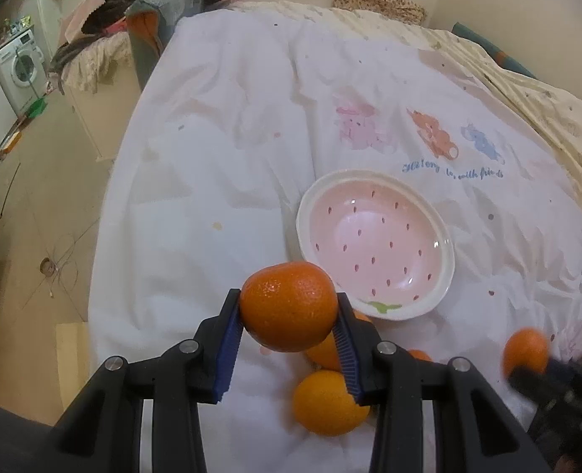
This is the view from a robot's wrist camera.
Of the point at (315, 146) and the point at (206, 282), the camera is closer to the point at (206, 282).
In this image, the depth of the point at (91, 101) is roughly 54.3 cm.
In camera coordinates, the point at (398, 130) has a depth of 40.9 cm.
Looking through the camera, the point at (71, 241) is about 73.6 cm away.
